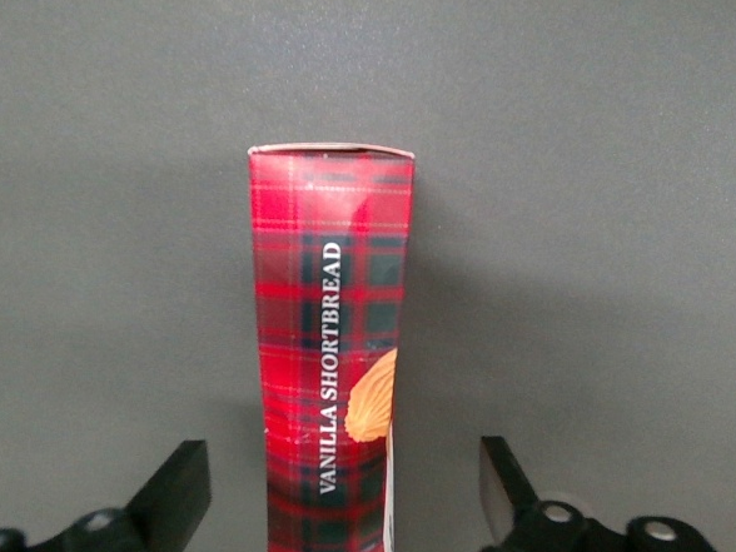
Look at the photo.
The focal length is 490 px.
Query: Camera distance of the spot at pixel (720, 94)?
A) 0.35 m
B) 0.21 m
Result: B) 0.21 m
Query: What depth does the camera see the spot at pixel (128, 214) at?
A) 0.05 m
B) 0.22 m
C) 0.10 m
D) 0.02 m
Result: B) 0.22 m
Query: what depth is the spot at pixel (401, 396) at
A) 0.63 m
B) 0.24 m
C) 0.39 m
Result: B) 0.24 m
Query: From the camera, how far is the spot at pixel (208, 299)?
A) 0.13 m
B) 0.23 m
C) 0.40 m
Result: B) 0.23 m
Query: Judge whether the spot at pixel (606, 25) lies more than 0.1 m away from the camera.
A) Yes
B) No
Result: A) Yes
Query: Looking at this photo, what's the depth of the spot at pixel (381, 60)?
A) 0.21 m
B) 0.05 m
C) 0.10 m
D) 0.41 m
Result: A) 0.21 m
